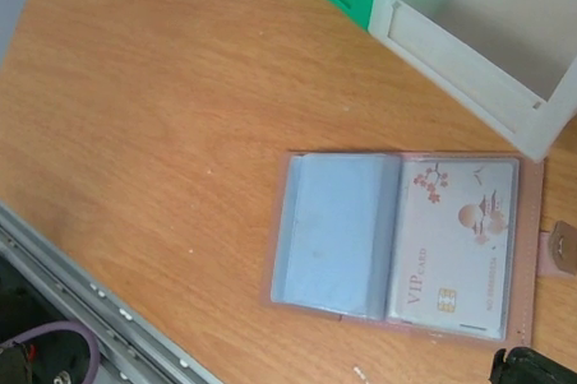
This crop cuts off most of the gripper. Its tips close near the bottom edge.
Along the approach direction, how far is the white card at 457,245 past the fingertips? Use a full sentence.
The along-axis distance from the fingertips to the white card at 457,245 works out to 6.2 inches.
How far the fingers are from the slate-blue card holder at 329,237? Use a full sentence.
From the end effector fingertips to the slate-blue card holder at 329,237 it is 8.4 inches.
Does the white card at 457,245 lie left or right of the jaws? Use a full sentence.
In this image, the white card at 457,245 sits on the gripper's right.
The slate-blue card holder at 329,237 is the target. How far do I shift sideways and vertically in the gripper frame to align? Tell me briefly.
The gripper should go 1.6 inches right and 3.2 inches down.
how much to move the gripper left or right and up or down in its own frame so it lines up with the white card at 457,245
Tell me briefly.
It's 4.1 inches right and 2.6 inches down.
